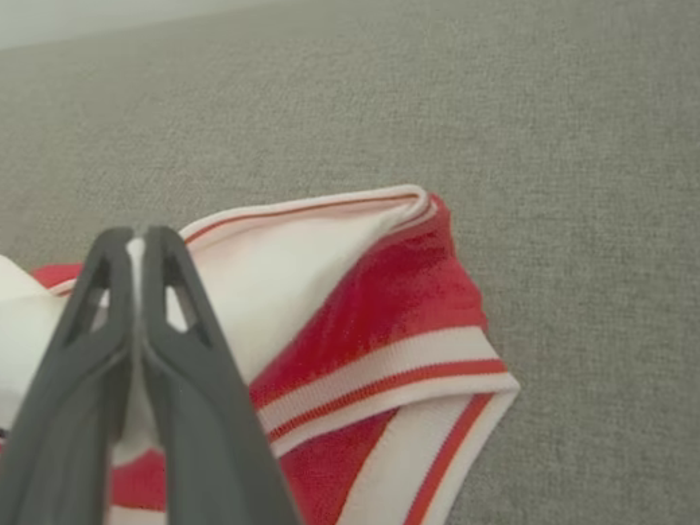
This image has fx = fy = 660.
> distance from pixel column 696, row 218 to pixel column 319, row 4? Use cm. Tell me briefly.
As the crow flies, pixel column 696, row 218 to pixel column 319, row 4 is 21.3 centimeters.
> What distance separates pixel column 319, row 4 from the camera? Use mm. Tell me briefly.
Pixel column 319, row 4 appears at a camera distance of 350 millimeters.
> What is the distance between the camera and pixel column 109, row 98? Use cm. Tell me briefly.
Pixel column 109, row 98 lies at roughly 31.5 centimeters from the camera.
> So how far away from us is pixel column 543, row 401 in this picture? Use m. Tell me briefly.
The camera is separated from pixel column 543, row 401 by 0.185 meters.
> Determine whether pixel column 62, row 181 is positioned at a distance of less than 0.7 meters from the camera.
Yes
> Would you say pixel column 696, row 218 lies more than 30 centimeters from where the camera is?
No
